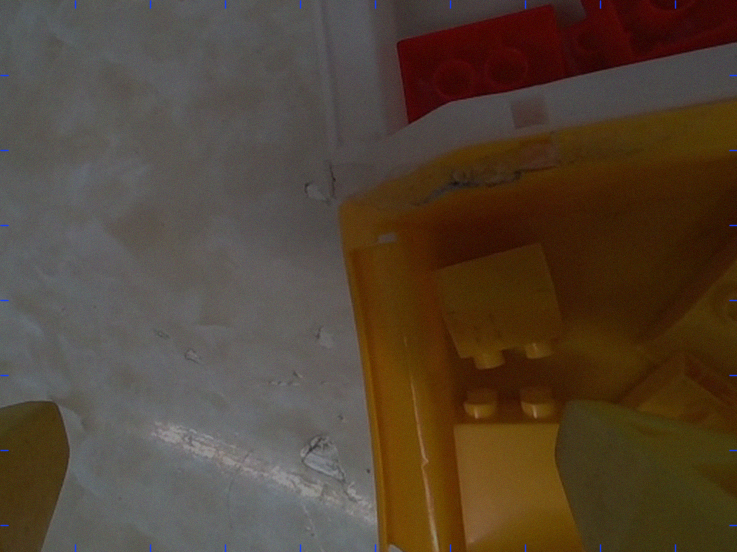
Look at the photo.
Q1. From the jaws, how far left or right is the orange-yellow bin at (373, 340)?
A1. Right 19 mm.

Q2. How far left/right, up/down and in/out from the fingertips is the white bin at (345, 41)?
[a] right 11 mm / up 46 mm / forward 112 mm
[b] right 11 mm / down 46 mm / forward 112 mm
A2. [a]

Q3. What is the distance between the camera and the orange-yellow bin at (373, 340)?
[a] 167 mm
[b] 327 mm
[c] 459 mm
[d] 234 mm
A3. [a]

